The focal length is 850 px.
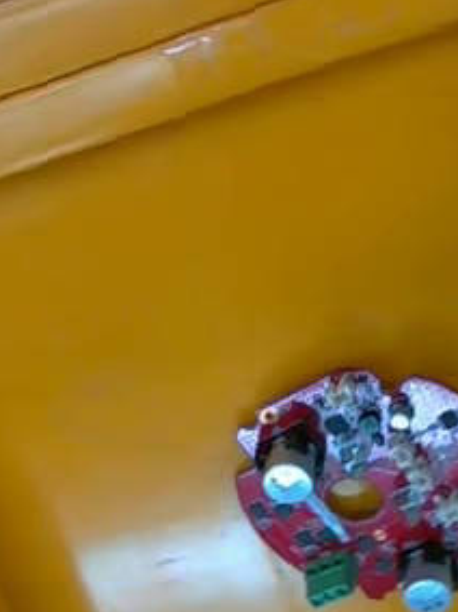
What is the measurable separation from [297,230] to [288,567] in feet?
0.41

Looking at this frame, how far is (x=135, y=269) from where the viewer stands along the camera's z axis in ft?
0.85

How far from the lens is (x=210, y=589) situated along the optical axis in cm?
30.9

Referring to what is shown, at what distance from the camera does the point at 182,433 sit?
0.929 ft

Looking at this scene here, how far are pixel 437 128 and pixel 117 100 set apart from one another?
10.4cm

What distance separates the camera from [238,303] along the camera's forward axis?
0.26 m

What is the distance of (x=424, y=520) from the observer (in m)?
0.28

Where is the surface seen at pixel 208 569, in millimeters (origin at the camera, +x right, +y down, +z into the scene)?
(-7, 94, 306)

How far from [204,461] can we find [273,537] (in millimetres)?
37

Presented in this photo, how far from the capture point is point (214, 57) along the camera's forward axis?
171mm

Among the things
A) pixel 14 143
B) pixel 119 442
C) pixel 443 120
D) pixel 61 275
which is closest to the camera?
pixel 14 143

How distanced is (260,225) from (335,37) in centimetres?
9.0

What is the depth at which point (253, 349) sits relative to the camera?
10.61 inches

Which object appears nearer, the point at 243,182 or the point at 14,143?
the point at 14,143

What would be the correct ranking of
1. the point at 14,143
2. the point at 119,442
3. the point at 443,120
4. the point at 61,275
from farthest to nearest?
the point at 119,442 → the point at 61,275 → the point at 443,120 → the point at 14,143

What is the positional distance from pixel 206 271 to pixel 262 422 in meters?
0.05

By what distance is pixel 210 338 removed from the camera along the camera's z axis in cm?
26.9

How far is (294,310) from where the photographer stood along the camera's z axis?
0.26 meters

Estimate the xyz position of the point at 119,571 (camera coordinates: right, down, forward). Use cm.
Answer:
(-3.9, 9.5, 30.8)

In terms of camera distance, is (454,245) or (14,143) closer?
(14,143)

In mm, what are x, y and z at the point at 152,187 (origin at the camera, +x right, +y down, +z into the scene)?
(-22, -35, 249)

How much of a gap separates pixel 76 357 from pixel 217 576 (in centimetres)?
9.8

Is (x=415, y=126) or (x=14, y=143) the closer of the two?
(x=14, y=143)
